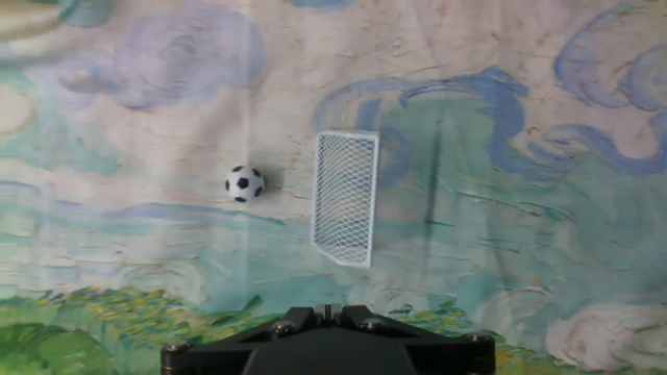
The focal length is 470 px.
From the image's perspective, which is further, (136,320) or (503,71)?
(136,320)

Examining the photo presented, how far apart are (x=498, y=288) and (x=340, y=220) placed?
0.159 m

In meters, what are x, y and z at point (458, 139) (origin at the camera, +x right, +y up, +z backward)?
(0.110, 0.040, -0.428)

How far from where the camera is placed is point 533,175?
1.394 feet

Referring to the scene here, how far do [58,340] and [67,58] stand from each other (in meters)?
0.285

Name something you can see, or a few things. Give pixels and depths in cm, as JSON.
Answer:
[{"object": "ball", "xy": [244, 182], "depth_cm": 42.0}, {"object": "goal", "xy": [346, 198], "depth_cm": 44.4}]

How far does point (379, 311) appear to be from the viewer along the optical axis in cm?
45.2

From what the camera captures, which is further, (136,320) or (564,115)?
(136,320)

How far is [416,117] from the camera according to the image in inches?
16.94

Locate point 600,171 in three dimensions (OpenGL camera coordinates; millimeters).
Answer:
(234, 10, -419)

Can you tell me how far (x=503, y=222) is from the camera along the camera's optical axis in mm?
432

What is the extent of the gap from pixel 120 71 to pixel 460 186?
0.339m

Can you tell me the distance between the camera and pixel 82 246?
474mm

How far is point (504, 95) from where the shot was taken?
1.380 ft

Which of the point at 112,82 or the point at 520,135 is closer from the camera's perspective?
the point at 520,135

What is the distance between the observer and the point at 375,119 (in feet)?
1.424

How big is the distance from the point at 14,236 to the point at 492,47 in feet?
1.647

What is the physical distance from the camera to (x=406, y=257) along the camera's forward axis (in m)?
0.444
